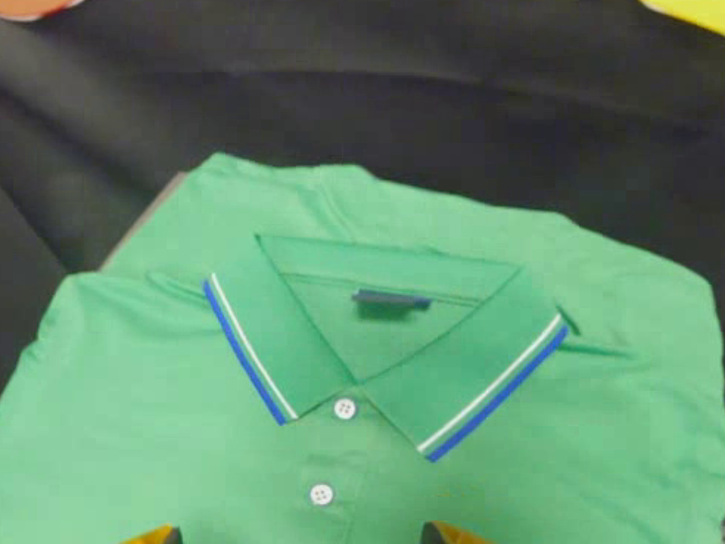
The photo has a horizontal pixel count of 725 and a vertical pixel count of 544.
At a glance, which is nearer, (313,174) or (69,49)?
(313,174)

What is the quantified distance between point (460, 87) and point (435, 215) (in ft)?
1.12

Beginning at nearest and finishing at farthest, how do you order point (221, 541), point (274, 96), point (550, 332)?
point (221, 541) → point (550, 332) → point (274, 96)

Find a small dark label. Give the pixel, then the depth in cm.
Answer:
[391,298], 20.8 cm

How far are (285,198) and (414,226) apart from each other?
8.0 centimetres

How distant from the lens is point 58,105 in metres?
0.58

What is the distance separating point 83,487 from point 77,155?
2.313 ft

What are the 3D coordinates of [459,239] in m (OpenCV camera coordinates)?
(0.050, -0.020, 0.246)

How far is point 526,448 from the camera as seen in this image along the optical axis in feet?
0.57

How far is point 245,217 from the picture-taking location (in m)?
0.27

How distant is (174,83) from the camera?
0.55 m

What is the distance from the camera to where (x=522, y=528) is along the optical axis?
147 mm

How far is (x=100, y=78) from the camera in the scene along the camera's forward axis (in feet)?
1.79

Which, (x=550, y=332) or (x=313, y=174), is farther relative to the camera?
(x=313, y=174)

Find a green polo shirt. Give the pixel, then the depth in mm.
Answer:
[120, 432], 176 mm

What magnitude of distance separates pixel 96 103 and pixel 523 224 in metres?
0.63

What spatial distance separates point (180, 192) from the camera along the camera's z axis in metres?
0.30

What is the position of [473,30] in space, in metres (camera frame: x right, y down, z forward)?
(0.125, -0.303, 0.435)

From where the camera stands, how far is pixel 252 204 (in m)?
0.28
